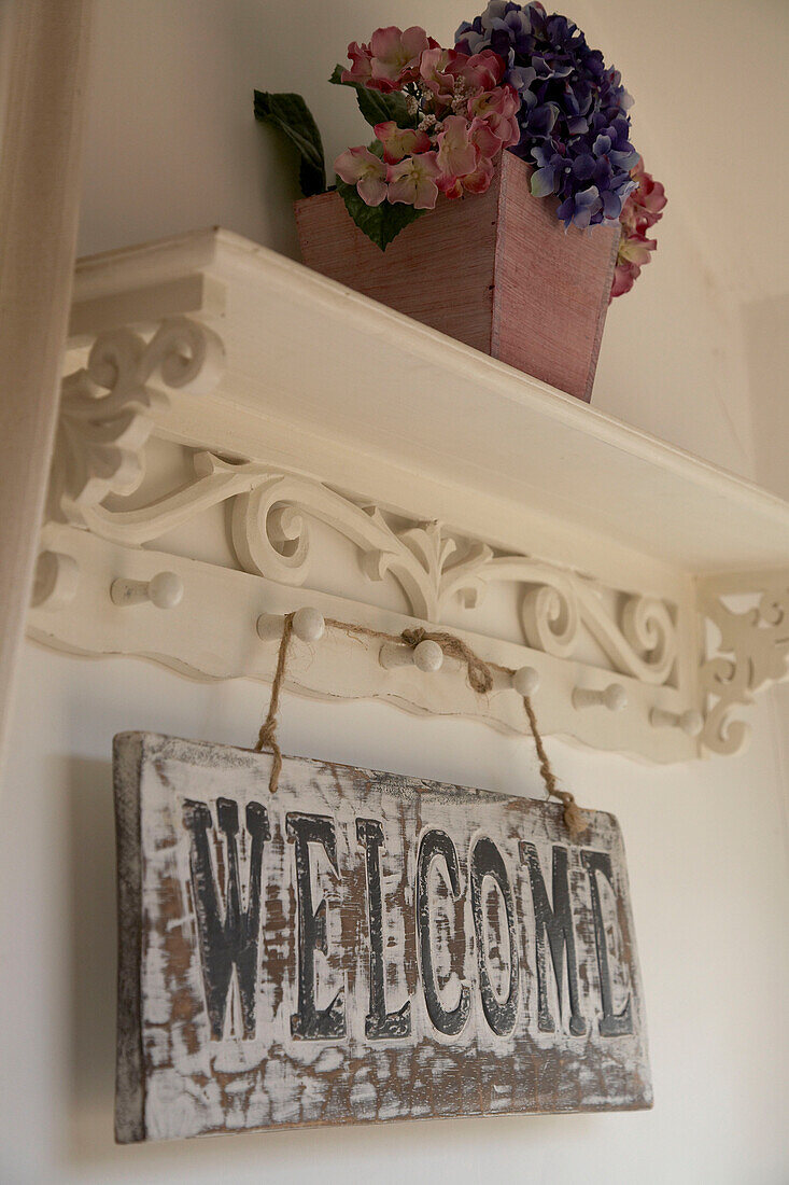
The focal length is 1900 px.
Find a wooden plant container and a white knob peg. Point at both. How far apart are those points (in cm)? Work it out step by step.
Wooden plant container: at (483, 275), depth ≈ 125.5 cm
White knob peg: at (150, 590), depth ≈ 114.9 cm
Gap in the image plane ≈ 29.4 cm
Depth gap = 125.5 − 114.9 = 10.6 cm
Straight-line distance = √(gap in the image plane² + depth gap²) = √(29.4² + 10.6²) = 31.3 cm
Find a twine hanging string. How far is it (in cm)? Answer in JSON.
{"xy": [475, 682], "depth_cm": 135.8}
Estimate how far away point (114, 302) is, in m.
1.066
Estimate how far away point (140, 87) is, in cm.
127.2
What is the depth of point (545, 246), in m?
1.293
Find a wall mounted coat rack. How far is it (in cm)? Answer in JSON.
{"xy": [391, 514], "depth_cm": 137.0}
